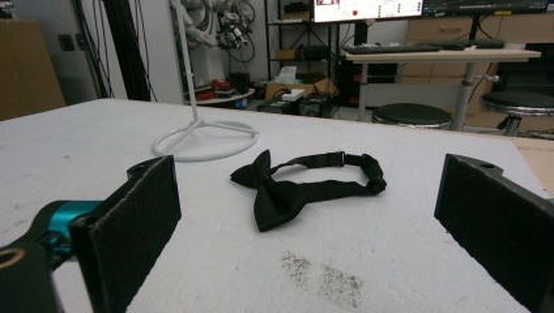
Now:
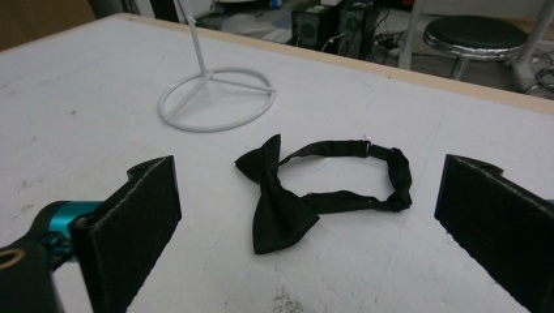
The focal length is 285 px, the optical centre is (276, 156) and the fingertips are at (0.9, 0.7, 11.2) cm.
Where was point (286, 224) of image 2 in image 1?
[284, 203]
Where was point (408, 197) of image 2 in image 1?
[383, 180]
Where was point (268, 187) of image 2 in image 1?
[264, 182]
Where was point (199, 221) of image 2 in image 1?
[201, 216]
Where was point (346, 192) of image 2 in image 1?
[332, 181]
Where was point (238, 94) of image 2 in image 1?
[225, 137]
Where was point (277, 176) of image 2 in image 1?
[271, 176]
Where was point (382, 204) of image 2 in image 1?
[362, 188]
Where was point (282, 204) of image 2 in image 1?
[278, 191]
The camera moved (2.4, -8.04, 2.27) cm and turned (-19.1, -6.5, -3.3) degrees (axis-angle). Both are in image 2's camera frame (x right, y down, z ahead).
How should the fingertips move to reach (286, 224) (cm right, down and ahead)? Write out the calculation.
Same point in image 1: (284, 203)
Lens distortion: small
Corrected for the turn = (284, 203) rotated by (19.1, 6.5, 3.3) degrees = (317, 108)
Disparity in y = 108 - 224 = -116 px
Pixels from centre = 108 - 156 = -48 px
Depth = (focal length * move down - pixels from centre * move ahead) / disparity = (285 * (-8.04) - (-48) * 2.27) / (-116) = (-2291.4 - (-108.96)) / (-116) = -2182.44 / (-116) = 18.8 cm
Right of the camera = (x - centre x) * depth / focal length = (286 - 276) * 18.8 / 285 = 0.7 cm
Down from the camera = (y - centre y) * depth / focal length = (224 - 156) * 18.8 / 285 = 4.5 cm
Offset = (right, down, depth) - fingertips = (0.7, 4.5, 18.8) - (0.9, 0.7, 11.2) = (-0.2, 3.8, 7.6) cm
Between the fingers? no
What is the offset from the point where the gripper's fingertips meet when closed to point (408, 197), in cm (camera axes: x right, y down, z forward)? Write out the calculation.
Same point in image 1: (383, 180)
Lens distortion: small
Corrected for the turn = (383, 180) rotated by (19.1, 6.5, 3.3) degrees = (426, 90)
Disparity in y = 90 - 197 = -107 px
Pixels from centre = 90 - 156 = -66 px
Depth = (focal length * move down - pixels from centre * move ahead) / disparity = (285 * (-8.04) - (-66) * 2.27) / (-107) = (-2291.4 - (-149.82)) / (-107) = -2141.58 / (-107) = 20.0 cm
Right of the camera = (x - centre x) * depth / focal length = (408 - 276) * 20.0 / 285 = 9.3 cm
Down from the camera = (y - centre y) * depth / focal length = (197 - 156) * 20.0 / 285 = 2.9 cm
Offset = (right, down, depth) - fingertips = (9.3, 2.9, 20.0) - (0.9, 0.7, 11.2) = (8.4, 2.2, 8.8) cm
Between the fingers? no
